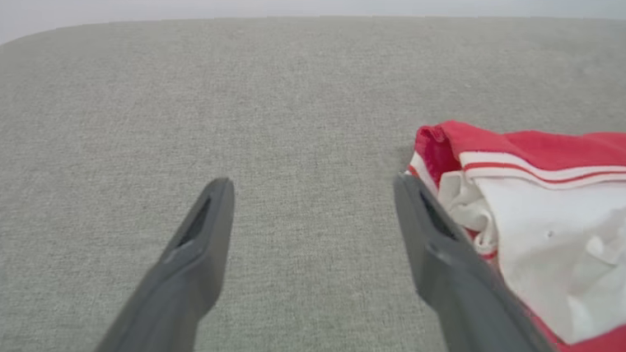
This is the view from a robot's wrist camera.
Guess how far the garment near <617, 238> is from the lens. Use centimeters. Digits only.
16.9
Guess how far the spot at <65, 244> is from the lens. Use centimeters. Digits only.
22.3
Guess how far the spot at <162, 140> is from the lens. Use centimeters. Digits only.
27.5
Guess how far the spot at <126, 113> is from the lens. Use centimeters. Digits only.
29.8
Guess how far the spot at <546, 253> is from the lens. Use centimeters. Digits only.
17.1
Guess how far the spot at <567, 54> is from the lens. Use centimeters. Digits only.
35.2
